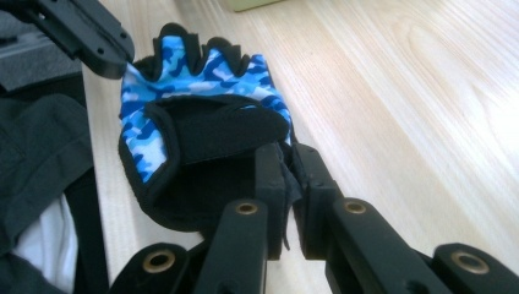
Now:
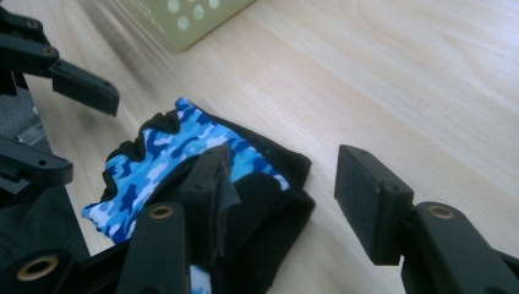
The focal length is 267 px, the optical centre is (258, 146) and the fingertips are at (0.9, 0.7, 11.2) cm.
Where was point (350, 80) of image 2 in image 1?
[381, 95]
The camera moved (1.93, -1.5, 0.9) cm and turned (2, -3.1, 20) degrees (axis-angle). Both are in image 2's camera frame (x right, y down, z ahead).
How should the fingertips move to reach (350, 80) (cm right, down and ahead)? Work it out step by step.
In image 1: (381, 95)
Lens distortion: small
Corrected for the turn = (381, 95) rotated by (-2, 3.1, -20) degrees = (374, 61)
Shift in x = 374 − 350 = 24 px
Pixels from centre = 374 − 258 = 116 px
Depth = (focal length × move right − pixels from centre × move ahead) ÷ shift = (267 × 1.93 − 116 × 0.9) ÷ 24 = (515.31 − 104.4) ÷ 24 = 410.91 ÷ 24 = 17.1 cm
Right of the camera = (x − centre x) × depth ÷ focal length = (350 − 258) × 17.1 ÷ 267 = 5.9 cm
Down from the camera = (y − centre y) × depth ÷ focal length = (80 − 146) × 17.1 ÷ 267 = -4.2 cm
From the fingertips = (right, down, depth) − fingertips = (5.9, -4.2, 17.1) − (0.9, 0.7, 11.2) = (5.0, -4.9, 5.9) cm
Between the fingers? no
